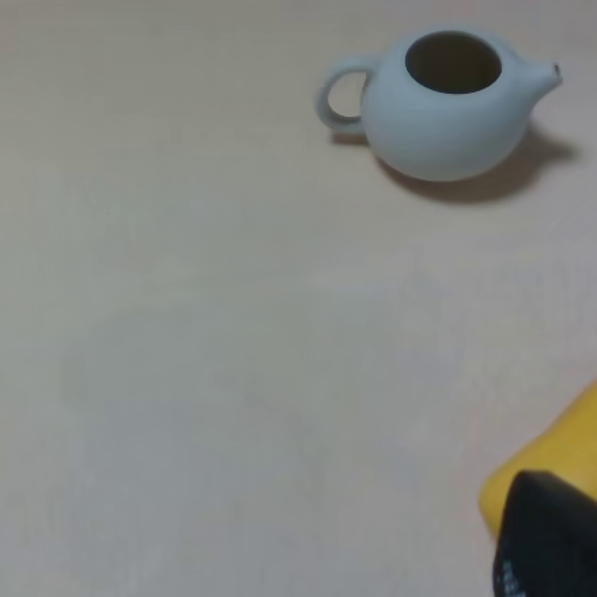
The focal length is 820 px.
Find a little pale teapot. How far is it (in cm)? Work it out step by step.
Pixel: (450, 95)
Endpoints: (357, 57), (520, 139)
Apparent size = sqrt((520 - 357)**2 + (139 - 57)**2) = 182 px
Real size ~ 9.4 cm
Distance = focal length * real size / apparent size = 820 * 9.4 / 182 = 42.4 cm
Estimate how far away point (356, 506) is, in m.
0.367
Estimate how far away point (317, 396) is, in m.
0.396
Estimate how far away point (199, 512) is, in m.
0.371
